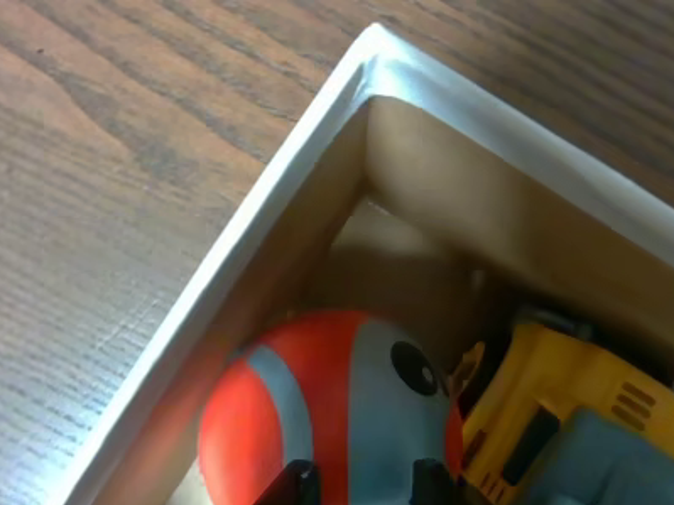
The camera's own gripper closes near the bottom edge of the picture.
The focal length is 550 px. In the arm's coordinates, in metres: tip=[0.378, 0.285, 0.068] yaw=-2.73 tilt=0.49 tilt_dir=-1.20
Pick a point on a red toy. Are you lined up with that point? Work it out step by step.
Red toy: pixel (328, 397)
Where the gripper would land: (361, 489)
Offset right in the image ~ -0.007 m
Offset up in the image ~ 0.017 m
Image right, in the arm's axes = (cos(yaw), sin(yaw)) = (cos(-2.73), sin(-2.73)) = (-0.916, -0.400)
Image up, in the arm's axes = (-sin(yaw), cos(yaw)) = (0.400, -0.916)
Move = offset right * image right + offset up * image up = -0.007 * (-0.916, -0.400) + 0.017 * (0.400, -0.916) = (0.013, -0.013) m
New position = tip + move = (0.378, 0.285) + (0.013, -0.013) = (0.391, 0.272) m
Distance to move = sqrt(0.013**2 + (-0.013)**2) = 0.018 m
Lined up (within 0.02 m)? 0.018 < 0.02, so yes
